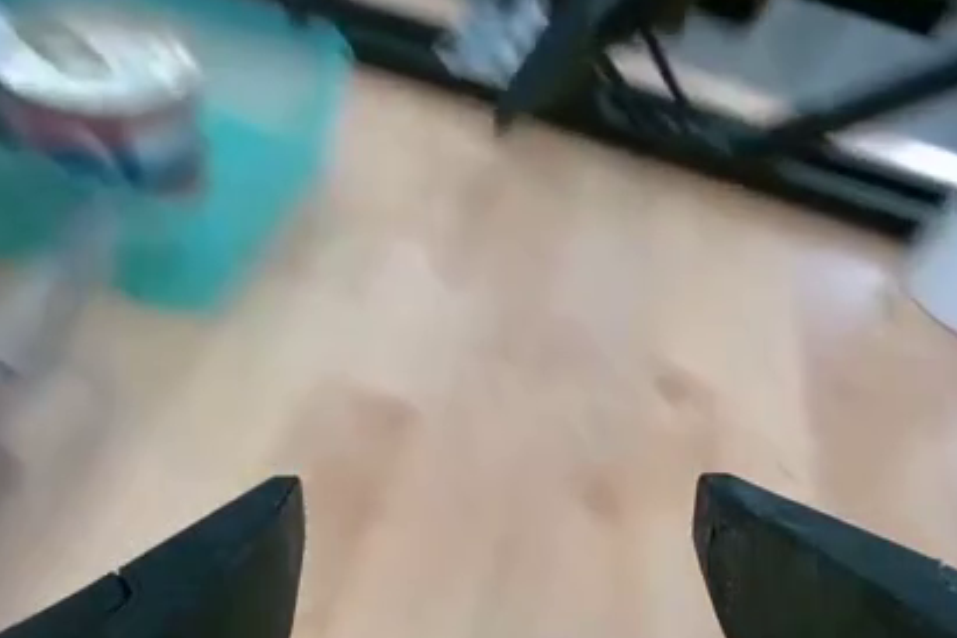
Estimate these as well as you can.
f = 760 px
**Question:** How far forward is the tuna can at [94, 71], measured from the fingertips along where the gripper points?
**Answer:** 9.3 inches.

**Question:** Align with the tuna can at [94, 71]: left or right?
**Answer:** Left.

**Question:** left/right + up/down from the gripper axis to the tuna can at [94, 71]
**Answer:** 5.9 inches left / 2.6 inches up.

